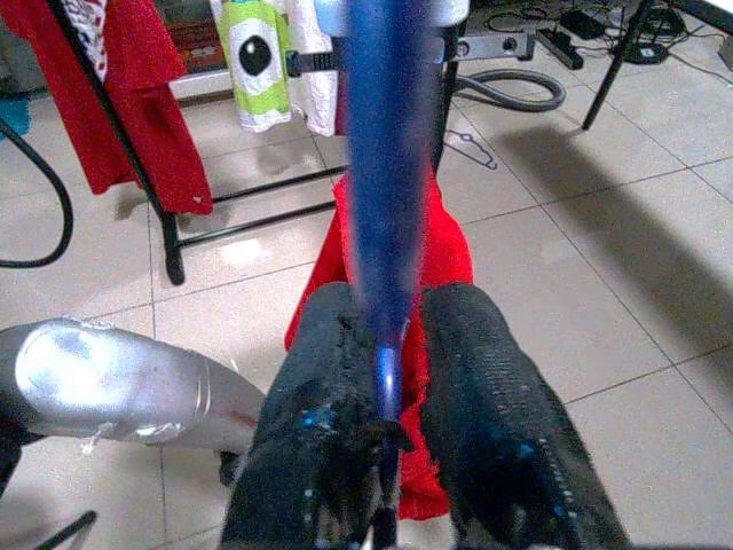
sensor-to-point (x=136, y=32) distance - 0.823 meters.
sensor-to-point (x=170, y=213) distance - 1.210 meters.
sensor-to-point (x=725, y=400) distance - 0.930 meters.
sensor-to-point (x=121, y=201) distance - 1.376 meters.
